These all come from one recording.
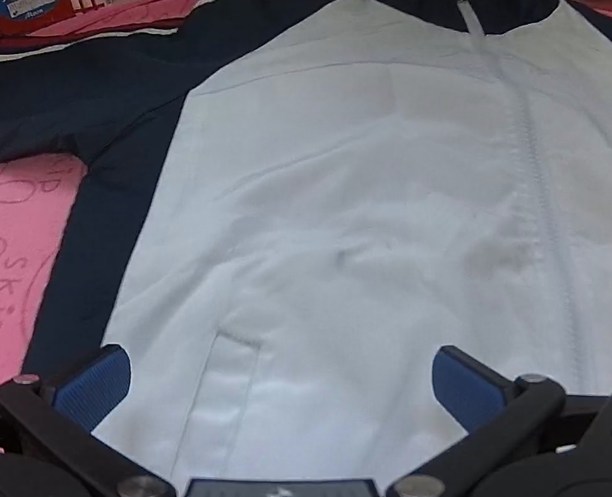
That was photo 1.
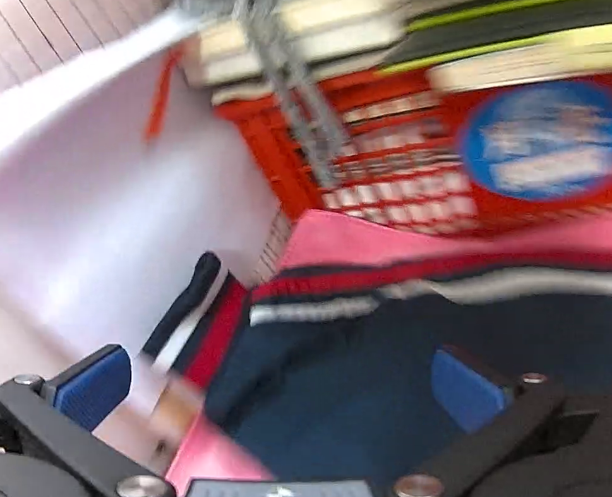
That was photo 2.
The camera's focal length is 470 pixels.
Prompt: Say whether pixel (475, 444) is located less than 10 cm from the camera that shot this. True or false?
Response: true

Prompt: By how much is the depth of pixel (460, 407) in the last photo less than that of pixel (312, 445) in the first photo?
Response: 2.4 cm

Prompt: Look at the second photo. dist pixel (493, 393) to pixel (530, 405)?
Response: about 2.1 cm

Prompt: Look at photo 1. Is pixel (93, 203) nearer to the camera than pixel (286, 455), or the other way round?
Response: pixel (286, 455)

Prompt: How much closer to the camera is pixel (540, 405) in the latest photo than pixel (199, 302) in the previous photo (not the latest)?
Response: 10.4 cm

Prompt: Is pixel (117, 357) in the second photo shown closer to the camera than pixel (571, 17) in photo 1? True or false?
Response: true

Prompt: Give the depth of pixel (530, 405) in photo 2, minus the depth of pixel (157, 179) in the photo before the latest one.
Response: -15.4 cm

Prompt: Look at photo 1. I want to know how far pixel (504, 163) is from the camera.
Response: about 22.7 cm

